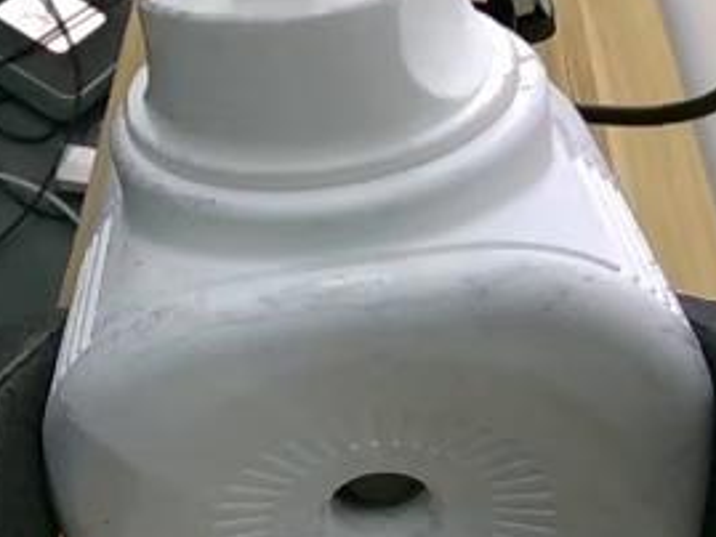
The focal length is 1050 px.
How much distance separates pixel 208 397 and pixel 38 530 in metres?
0.020

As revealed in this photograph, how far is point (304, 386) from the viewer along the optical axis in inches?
3.20

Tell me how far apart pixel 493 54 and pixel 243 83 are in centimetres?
2.4

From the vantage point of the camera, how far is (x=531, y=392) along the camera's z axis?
8.3 cm

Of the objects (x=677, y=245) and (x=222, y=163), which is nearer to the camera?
(x=222, y=163)

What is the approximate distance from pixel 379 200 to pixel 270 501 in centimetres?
2.8

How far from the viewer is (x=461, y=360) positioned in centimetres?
8.1

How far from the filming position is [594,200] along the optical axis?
9.0 centimetres

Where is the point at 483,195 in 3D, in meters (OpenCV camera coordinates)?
(0.010, -0.006, 0.083)

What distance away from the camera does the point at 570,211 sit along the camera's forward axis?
8.6cm

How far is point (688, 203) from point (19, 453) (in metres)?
0.448

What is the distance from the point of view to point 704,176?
50.7 cm

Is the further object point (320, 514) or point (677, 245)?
point (677, 245)

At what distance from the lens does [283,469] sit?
3.42 inches

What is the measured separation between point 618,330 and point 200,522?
0.038 meters

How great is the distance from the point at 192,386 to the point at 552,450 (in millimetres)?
30

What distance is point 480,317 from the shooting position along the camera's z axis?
0.079 m

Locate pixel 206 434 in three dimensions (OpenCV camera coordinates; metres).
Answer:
(-0.012, 0.013, 0.083)

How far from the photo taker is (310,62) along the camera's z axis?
0.254ft

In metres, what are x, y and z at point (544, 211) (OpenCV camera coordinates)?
(0.015, -0.005, 0.085)
